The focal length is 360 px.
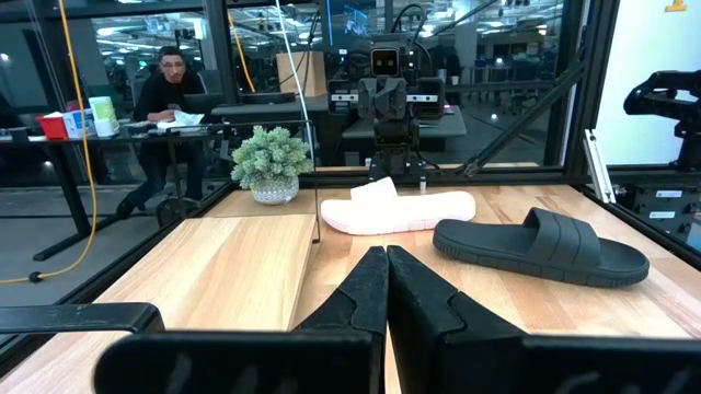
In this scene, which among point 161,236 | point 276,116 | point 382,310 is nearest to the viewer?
point 382,310

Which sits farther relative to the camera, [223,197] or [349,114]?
[223,197]

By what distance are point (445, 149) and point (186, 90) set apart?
2.18m

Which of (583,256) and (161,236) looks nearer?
(583,256)

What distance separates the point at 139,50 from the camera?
316.4 centimetres

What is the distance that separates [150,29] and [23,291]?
7.573ft

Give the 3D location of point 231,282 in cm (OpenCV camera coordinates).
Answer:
(-12.7, 8.5, 36.9)

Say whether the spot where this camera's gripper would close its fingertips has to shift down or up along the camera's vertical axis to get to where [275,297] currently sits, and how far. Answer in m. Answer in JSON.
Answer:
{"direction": "down", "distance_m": 0.074}

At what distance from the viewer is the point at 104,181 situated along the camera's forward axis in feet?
11.93

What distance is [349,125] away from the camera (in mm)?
1090

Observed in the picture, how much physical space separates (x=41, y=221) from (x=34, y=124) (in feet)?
3.80

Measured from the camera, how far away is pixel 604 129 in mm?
749

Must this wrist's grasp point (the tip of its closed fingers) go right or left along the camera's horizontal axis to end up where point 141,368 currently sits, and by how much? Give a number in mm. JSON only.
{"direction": "left", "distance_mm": 31}

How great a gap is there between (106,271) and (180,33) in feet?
10.86

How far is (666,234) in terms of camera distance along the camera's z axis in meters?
0.50

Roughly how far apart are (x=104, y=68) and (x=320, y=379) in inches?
162.21

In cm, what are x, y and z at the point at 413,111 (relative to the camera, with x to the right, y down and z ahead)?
(9.9, -14.8, 58.4)

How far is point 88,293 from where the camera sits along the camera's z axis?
1.315 ft

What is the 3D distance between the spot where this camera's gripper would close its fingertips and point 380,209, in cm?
43.7

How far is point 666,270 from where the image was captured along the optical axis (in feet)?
1.39

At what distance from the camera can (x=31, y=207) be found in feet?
10.95

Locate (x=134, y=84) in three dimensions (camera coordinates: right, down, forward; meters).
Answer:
(-2.030, -1.076, 3.254)

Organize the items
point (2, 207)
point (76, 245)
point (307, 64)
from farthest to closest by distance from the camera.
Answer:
point (2, 207) > point (76, 245) > point (307, 64)

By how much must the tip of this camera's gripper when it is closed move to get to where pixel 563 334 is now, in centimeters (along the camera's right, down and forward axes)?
(18.9, 10.7, 22.3)

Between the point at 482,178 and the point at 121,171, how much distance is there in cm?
388.0

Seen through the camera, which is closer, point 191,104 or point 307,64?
point 307,64

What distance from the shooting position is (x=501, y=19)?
104.91 inches
